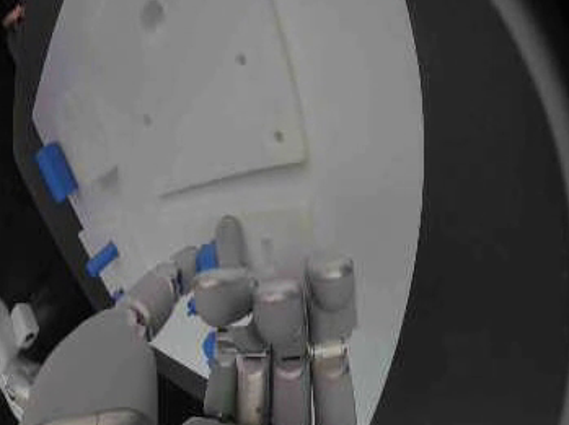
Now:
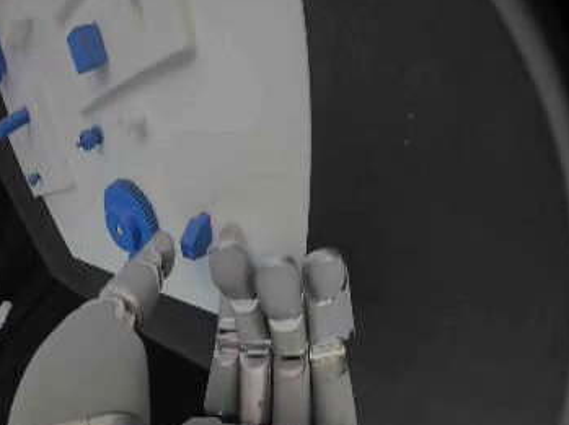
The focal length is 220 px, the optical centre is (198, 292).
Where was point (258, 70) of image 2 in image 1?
[366, 316]
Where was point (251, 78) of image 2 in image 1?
[360, 319]
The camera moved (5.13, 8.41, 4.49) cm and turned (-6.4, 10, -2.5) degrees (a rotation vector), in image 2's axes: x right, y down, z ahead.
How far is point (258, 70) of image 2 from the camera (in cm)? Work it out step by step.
In image 1: (366, 316)
Lens distortion: too large to triangulate
Depth by eye ≈ 7.9 cm
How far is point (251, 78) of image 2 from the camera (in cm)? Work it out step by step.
In image 1: (360, 319)
Lens distortion: too large to triangulate
Depth by eye ≈ 8.3 cm
